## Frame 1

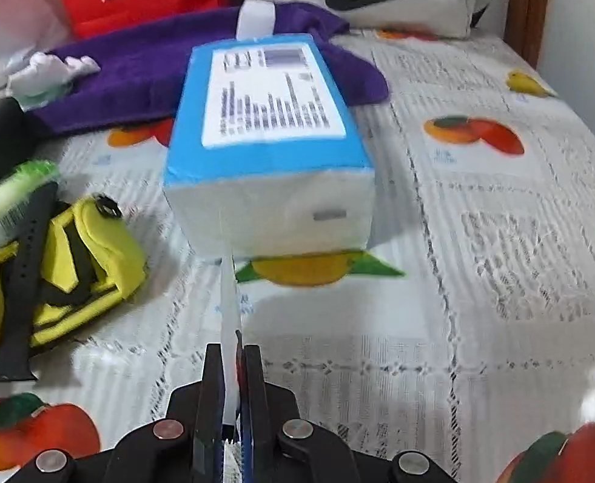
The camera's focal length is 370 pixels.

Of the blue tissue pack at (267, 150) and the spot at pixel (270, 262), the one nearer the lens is the blue tissue pack at (267, 150).
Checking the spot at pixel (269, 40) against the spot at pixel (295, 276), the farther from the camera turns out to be the spot at pixel (269, 40).
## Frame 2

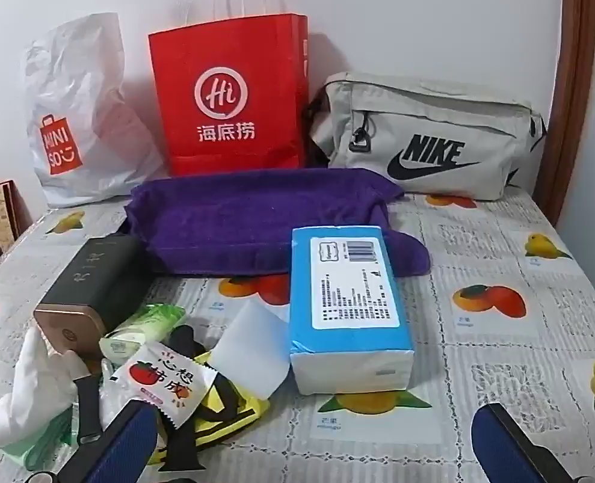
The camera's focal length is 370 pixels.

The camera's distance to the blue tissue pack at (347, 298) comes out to 27.9 centimetres.
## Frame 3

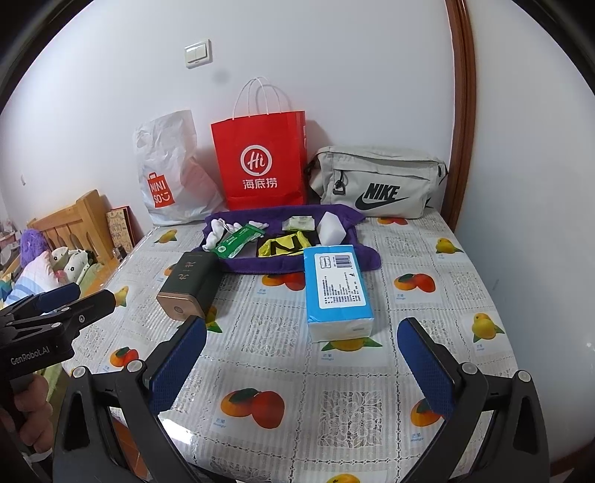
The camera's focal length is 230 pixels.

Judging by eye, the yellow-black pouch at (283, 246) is 47.1 centimetres from the camera.
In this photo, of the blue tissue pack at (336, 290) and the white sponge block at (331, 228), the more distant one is the white sponge block.
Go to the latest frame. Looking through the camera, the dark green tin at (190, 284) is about 33.4 centimetres away.
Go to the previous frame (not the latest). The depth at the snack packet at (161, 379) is 24.0 centimetres.
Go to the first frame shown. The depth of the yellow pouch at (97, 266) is 15.8 centimetres.
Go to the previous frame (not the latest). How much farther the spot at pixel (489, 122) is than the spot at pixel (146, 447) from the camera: 41.1 centimetres.
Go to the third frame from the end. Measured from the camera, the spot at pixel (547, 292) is 16.8 centimetres away.
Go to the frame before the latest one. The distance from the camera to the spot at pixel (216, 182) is 55.3 centimetres.
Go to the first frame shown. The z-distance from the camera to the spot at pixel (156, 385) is 14.1 centimetres.
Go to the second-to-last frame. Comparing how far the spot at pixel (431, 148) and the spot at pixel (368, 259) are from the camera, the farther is the spot at pixel (431, 148).
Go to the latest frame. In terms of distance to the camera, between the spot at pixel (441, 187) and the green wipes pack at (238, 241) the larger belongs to the spot at pixel (441, 187).
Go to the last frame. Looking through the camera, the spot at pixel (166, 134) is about 44.6 centimetres away.
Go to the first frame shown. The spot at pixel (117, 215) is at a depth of 18.2 centimetres.
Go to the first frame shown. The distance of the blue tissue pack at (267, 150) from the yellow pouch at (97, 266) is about 9.5 centimetres.
